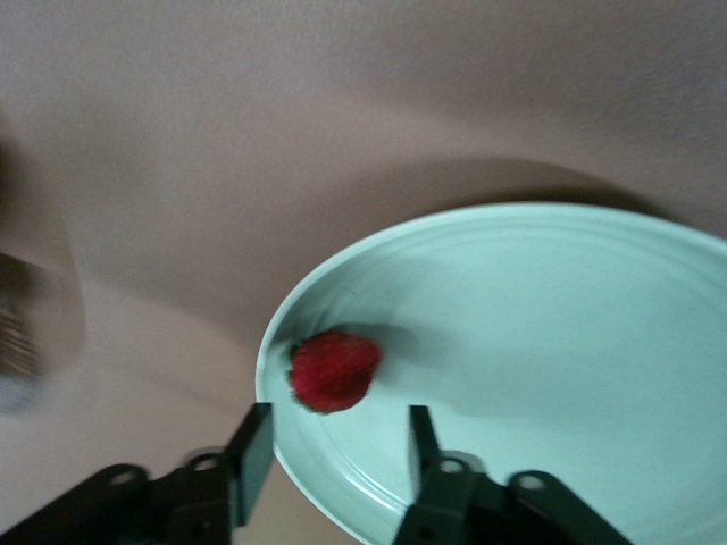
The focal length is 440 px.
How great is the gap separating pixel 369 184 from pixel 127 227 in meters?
0.110

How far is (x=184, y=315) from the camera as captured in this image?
203 millimetres

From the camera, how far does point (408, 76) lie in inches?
4.87

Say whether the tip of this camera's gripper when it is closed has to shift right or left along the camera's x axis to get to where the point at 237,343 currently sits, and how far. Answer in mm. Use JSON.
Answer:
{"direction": "left", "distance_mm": 49}

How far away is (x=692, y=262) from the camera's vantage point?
117 millimetres

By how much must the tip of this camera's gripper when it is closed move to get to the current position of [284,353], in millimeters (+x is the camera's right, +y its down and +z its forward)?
(-21, -33, 5)

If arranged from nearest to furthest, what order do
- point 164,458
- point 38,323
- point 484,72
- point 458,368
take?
point 484,72, point 458,368, point 38,323, point 164,458

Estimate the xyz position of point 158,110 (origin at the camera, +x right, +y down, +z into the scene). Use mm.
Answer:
(-72, -58, 151)

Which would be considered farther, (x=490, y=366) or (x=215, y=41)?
(x=490, y=366)

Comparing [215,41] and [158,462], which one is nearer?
[215,41]

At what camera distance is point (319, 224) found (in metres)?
0.157

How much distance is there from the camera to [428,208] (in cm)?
14.2

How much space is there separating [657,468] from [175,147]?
0.215 meters

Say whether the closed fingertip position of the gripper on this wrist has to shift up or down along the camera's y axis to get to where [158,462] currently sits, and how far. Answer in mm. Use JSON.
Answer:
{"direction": "down", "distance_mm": 59}

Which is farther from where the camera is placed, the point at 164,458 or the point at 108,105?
the point at 164,458

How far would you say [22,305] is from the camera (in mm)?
236

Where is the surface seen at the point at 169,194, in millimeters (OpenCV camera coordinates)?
(-76, -32, 169)

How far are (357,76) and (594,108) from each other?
0.066 meters

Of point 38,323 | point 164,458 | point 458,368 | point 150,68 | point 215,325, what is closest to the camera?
point 150,68

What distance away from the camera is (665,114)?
11.2 centimetres

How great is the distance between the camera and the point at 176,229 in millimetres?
177

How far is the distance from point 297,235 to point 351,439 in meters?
0.102

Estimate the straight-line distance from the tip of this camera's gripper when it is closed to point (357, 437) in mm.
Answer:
41

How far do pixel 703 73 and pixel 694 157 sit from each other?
20 mm

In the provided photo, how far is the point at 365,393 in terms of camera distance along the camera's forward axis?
16.4 cm

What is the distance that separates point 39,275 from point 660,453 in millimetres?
286

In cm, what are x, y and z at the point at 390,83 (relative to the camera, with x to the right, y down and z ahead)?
(0.7, -5.6, 12.6)
